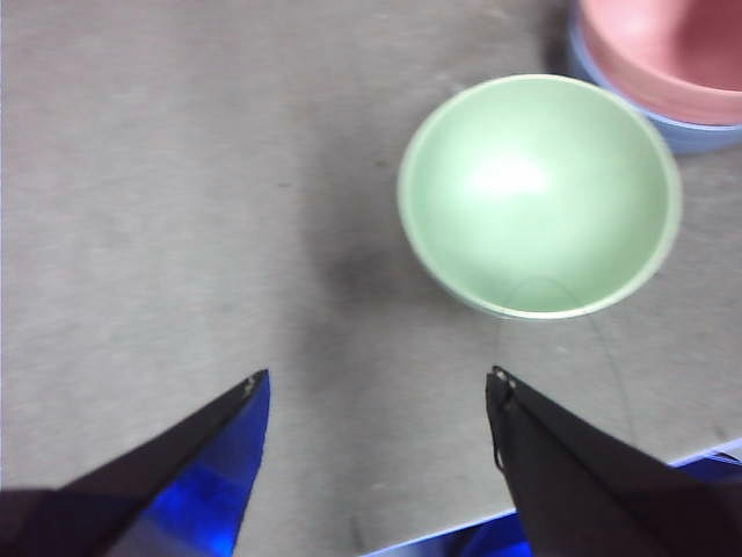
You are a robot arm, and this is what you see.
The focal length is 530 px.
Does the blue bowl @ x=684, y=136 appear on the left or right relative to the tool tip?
right
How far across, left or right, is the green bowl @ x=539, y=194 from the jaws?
0.109 metres right
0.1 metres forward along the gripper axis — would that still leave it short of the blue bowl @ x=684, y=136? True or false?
true
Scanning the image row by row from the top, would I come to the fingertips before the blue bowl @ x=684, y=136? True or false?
false
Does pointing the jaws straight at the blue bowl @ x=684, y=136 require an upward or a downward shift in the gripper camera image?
up
